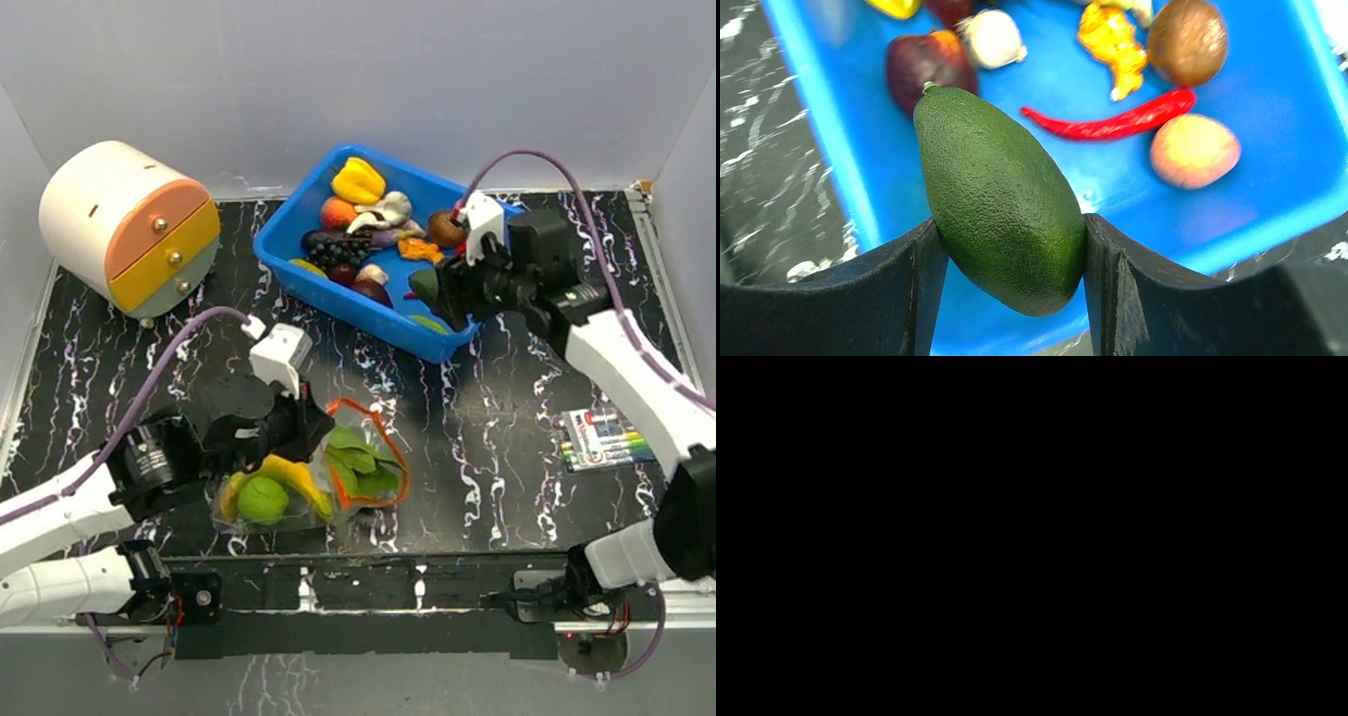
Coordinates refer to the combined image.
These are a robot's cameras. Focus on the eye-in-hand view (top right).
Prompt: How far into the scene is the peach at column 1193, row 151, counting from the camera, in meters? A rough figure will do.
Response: 0.25 m

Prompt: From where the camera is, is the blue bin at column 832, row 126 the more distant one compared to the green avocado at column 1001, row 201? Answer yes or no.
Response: yes

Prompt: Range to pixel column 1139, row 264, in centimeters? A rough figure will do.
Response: 8 cm

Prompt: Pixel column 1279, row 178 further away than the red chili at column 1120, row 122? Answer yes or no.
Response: no

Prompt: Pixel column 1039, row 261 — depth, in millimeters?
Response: 112 mm

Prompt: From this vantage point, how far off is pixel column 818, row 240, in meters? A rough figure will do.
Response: 0.29 m

